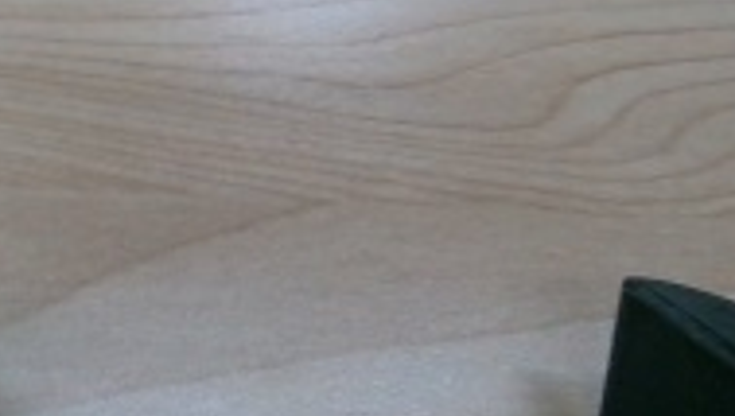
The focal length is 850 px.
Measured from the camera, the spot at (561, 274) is 119 mm away.
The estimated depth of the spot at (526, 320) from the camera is 114 mm.
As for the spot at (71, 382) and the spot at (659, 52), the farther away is the spot at (659, 52).
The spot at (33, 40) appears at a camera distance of 127 mm.
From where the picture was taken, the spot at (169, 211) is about 114 mm away.
